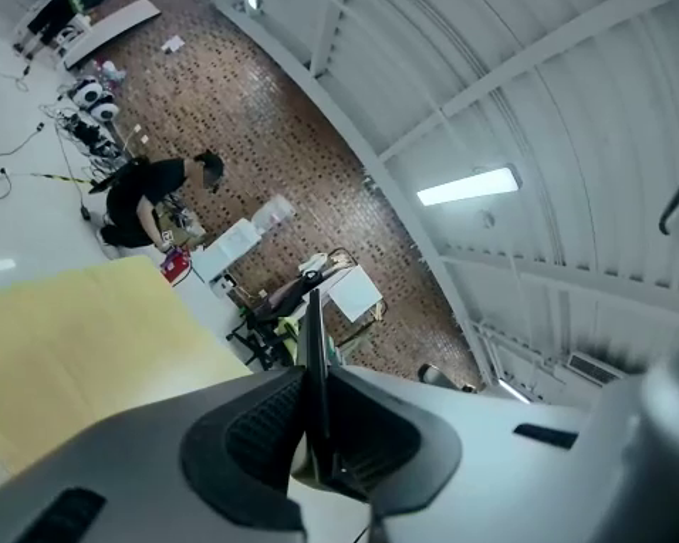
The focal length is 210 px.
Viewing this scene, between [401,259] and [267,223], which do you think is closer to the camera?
[267,223]

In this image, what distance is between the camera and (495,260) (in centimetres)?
239.1

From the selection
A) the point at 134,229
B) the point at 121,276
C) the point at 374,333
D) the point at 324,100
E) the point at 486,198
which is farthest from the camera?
the point at 374,333

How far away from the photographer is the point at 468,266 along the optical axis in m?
3.064

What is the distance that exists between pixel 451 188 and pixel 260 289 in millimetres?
2415

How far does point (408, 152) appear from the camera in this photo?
2.440 meters

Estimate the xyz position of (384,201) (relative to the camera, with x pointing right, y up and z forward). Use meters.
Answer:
(0.621, 0.951, 2.840)

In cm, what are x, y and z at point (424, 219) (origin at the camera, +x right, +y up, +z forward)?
(124.0, 74.2, 302.6)

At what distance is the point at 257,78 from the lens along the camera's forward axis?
2126mm

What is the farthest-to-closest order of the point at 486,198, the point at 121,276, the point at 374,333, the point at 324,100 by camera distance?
the point at 374,333, the point at 324,100, the point at 486,198, the point at 121,276

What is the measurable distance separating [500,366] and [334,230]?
13.226ft

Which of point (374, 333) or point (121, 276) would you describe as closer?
point (121, 276)

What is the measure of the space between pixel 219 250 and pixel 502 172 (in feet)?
8.663

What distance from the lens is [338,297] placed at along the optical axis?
8.171 ft

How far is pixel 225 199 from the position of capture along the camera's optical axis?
7.702 ft

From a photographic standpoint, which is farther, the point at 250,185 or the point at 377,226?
the point at 377,226

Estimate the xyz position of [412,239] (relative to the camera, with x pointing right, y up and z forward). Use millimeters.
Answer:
(1058, 452, 3044)

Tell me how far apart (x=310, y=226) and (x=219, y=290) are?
4.505 ft

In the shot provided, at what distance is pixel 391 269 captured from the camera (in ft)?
9.996

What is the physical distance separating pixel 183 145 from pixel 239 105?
897mm

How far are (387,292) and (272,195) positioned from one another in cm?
205.4

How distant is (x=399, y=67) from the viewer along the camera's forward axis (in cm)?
155.6

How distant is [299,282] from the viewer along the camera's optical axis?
2.177m
